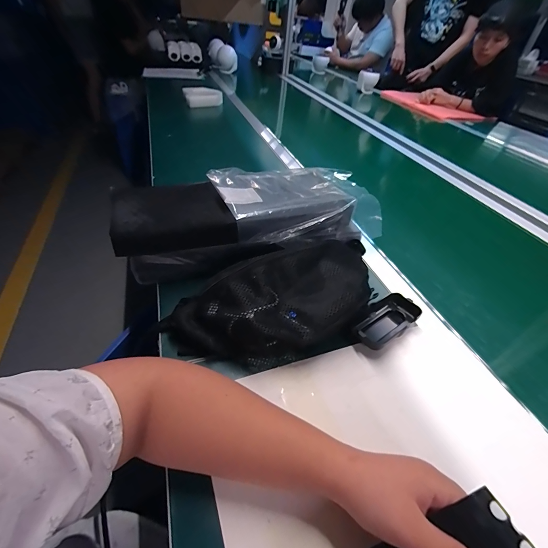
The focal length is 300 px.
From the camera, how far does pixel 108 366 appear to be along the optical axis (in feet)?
0.851

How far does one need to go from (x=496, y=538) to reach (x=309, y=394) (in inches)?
7.09

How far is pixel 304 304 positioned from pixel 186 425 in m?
0.190

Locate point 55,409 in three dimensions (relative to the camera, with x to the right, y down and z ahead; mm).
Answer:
(-138, 85, 187)

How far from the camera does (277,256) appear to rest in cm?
38.6

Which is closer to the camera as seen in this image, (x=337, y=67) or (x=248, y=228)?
(x=248, y=228)

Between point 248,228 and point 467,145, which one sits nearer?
point 248,228

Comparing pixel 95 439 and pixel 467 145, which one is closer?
pixel 95 439

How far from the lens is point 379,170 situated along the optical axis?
2142 mm

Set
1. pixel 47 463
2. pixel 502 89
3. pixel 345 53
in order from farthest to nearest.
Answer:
pixel 345 53 → pixel 502 89 → pixel 47 463

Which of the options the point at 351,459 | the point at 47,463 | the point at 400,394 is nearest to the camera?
the point at 47,463

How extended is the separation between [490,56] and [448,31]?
0.501 m

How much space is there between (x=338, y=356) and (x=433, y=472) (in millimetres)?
158

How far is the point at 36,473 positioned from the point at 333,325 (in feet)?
0.920

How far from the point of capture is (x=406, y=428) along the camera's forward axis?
1.038 ft

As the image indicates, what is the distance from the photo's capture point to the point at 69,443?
0.186 m

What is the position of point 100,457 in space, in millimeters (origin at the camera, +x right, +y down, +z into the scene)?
(-121, 128, 208)

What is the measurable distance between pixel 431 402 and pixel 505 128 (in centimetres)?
193.6

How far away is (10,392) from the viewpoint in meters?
0.186

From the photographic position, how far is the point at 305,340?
13.69 inches

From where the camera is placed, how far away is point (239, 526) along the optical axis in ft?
0.808

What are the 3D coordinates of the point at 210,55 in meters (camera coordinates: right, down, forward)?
(-0.350, -1.200, 1.636)

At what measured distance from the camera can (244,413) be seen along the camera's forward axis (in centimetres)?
25.3
